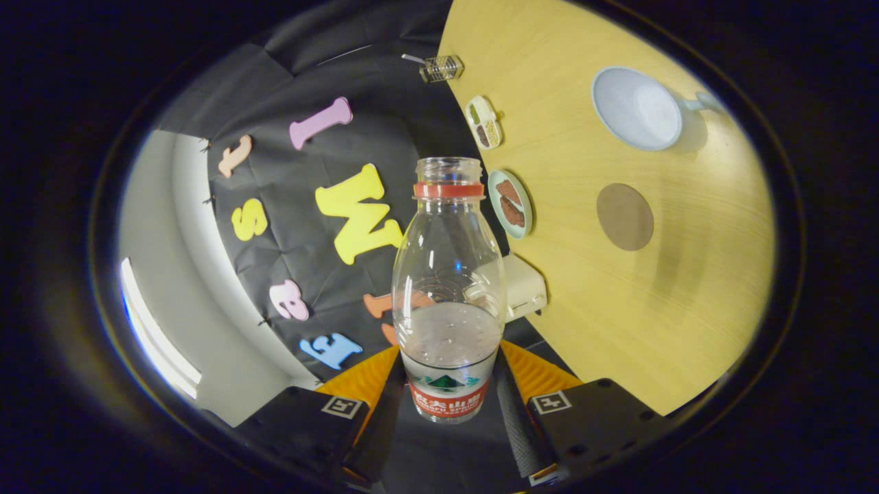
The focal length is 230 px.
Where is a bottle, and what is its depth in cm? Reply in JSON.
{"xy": [447, 285], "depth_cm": 9.1}
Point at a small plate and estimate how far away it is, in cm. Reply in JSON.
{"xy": [517, 230], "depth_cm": 59.7}
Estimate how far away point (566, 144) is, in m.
0.286
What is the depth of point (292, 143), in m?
0.644
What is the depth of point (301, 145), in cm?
64.9
